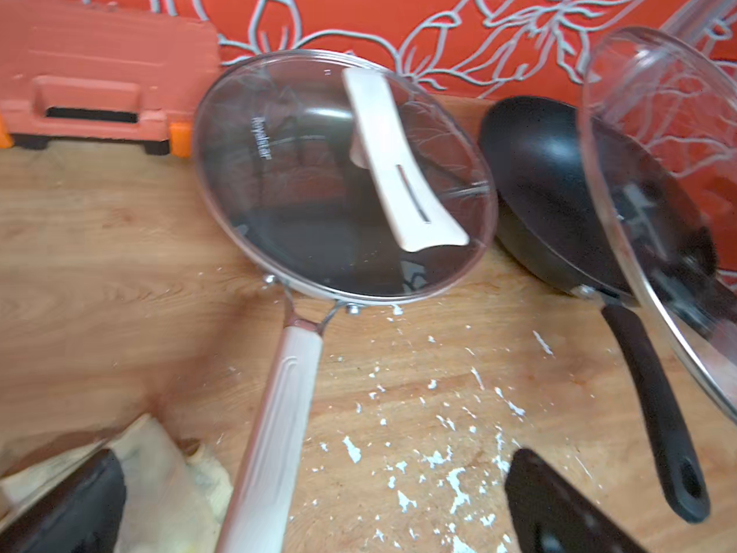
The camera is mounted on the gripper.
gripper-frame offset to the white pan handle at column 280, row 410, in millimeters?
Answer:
left by 19, down by 95, forward by 101
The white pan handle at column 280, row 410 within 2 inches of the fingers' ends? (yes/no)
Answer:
no
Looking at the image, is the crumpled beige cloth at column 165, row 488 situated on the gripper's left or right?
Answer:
left
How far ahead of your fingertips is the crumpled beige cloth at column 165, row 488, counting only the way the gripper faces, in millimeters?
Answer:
106
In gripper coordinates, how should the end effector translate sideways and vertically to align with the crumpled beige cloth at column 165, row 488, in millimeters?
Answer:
left by 102, down by 172
